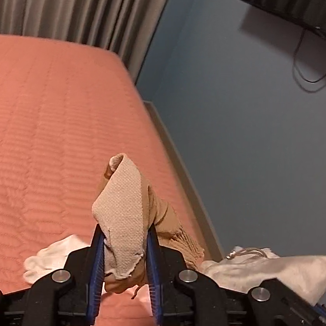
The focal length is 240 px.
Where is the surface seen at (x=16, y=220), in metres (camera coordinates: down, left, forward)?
(0.085, 0.213, 0.298)

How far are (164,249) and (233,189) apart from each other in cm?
96.9

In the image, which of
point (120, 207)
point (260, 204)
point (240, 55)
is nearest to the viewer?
point (120, 207)

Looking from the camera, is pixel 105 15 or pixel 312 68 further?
pixel 105 15

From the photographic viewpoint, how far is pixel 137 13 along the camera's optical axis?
136.2 centimetres

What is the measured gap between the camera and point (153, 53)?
158.5 cm

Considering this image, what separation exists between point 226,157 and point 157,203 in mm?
992

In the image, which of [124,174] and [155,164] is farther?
[155,164]

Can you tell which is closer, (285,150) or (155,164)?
(155,164)

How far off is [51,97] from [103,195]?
0.570 metres

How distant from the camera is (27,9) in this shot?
110.0cm

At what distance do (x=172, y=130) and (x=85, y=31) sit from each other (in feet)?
2.795

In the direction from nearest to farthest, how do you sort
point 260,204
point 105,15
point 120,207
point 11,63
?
point 120,207 < point 11,63 < point 260,204 < point 105,15

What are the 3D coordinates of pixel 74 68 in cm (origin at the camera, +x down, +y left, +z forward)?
(-34.5, 30.8, 77.3)

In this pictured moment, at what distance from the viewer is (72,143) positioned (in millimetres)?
474

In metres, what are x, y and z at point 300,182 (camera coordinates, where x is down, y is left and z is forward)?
(0.060, -0.474, 0.718)

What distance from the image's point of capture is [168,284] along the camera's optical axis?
0.073 metres

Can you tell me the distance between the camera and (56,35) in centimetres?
126.9

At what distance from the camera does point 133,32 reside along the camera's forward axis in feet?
4.756

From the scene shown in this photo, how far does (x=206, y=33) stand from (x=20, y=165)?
49.52 inches

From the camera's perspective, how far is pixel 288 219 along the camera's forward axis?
0.742 meters

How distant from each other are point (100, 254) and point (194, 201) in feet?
3.786

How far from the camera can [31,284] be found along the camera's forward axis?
0.796 ft
